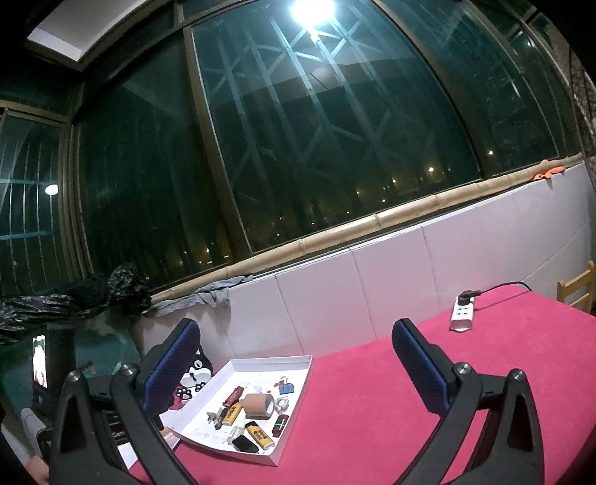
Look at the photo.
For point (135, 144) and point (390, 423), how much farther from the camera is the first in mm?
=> Around 468 millimeters
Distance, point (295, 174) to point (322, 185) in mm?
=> Around 97 millimeters
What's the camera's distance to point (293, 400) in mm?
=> Around 411 millimeters
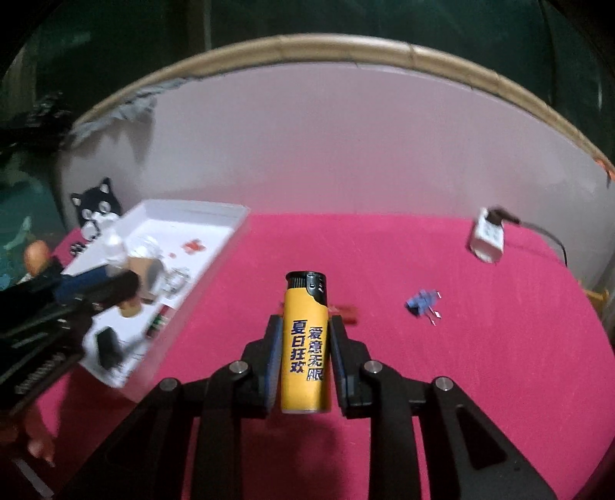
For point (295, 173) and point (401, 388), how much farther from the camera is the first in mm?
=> Around 293 millimeters
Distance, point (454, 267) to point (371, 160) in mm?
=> Around 201 millimeters
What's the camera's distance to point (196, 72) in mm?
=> Around 273 millimeters
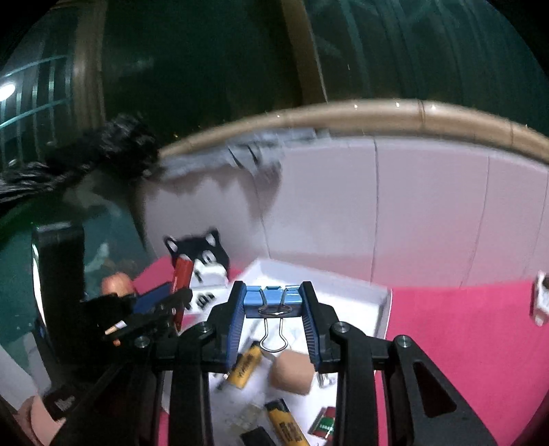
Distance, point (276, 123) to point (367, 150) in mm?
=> Around 151 millimeters
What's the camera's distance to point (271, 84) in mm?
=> Around 348 millimeters
